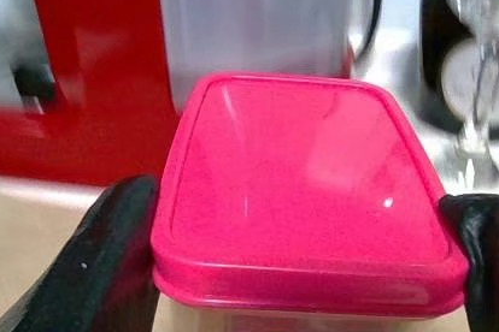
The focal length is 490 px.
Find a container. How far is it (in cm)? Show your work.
Position in the image: (309, 262)
Endpoints: (156, 258), (465, 273)
Size in the image = sqrt((465 - 156)^2 + (273 - 258)^2) = 309 px
Physical size ≈ 5.2 cm
Depth = focal length * physical size / size in the image = 490 * 5.2 / 309 = 8.2 cm
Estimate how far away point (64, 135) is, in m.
0.237
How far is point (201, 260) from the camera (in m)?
0.079
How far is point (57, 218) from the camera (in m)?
0.225
